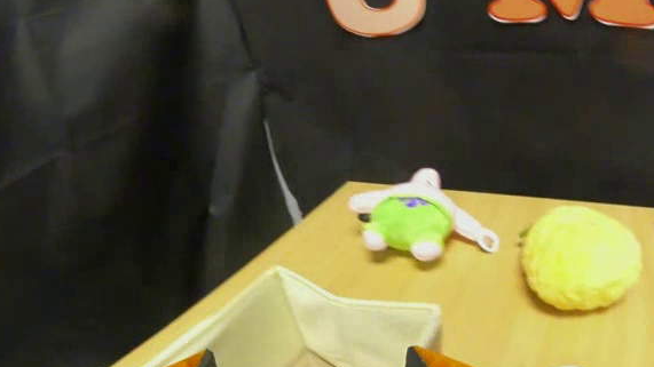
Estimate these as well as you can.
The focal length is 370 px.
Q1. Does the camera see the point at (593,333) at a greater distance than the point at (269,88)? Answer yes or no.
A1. No

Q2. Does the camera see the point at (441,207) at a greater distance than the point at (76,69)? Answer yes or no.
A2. No

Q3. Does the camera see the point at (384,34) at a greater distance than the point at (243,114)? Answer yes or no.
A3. No

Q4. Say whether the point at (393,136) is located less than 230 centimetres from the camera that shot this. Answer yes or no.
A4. Yes

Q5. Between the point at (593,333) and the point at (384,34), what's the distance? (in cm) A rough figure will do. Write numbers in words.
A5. Eighty-three centimetres

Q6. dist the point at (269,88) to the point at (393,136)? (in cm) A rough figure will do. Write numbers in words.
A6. Forty-six centimetres

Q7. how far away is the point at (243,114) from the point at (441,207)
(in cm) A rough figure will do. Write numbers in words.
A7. Seventy-two centimetres

